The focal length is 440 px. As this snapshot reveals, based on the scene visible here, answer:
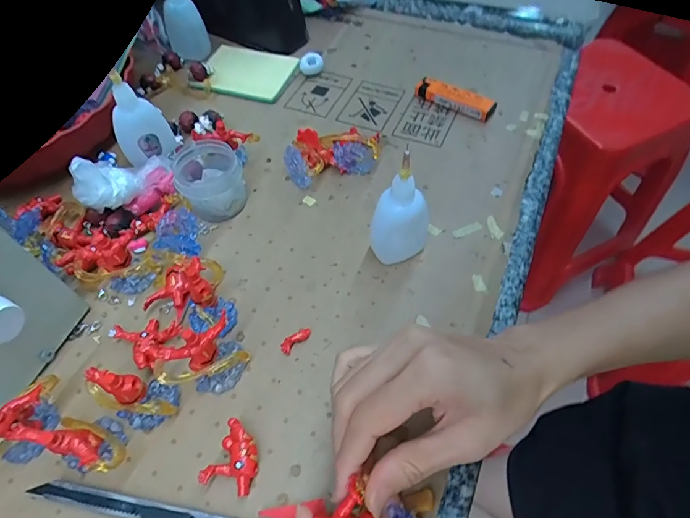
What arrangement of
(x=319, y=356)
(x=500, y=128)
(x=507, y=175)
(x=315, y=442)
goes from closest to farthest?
(x=315, y=442)
(x=319, y=356)
(x=507, y=175)
(x=500, y=128)

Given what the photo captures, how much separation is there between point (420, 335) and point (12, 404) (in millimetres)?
241

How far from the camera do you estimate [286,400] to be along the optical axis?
289mm

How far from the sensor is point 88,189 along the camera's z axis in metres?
0.343

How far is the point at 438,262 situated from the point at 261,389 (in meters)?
0.162

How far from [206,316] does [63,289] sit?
103mm

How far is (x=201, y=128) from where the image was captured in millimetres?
435

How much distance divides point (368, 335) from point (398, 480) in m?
0.116

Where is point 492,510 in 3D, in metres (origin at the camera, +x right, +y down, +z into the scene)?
(0.131, 0.225, 0.389)

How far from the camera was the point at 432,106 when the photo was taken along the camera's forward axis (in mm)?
459

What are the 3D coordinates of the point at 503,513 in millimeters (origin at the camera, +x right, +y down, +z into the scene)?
(140, 226, 386)

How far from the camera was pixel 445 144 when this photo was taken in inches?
16.75

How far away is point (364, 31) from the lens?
0.553m

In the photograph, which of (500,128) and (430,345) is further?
(500,128)

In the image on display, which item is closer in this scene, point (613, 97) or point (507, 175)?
point (507, 175)

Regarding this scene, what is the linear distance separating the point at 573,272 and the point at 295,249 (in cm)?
98.5

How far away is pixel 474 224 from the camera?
1.188 ft

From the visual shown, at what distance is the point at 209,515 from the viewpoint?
0.251 meters

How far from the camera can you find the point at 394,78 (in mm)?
485

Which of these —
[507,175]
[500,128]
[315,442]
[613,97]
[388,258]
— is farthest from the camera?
[613,97]

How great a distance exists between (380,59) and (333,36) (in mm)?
84

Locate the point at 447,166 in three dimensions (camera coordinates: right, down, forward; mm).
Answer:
(95, -85, 404)

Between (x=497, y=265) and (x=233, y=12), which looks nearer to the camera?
(x=497, y=265)
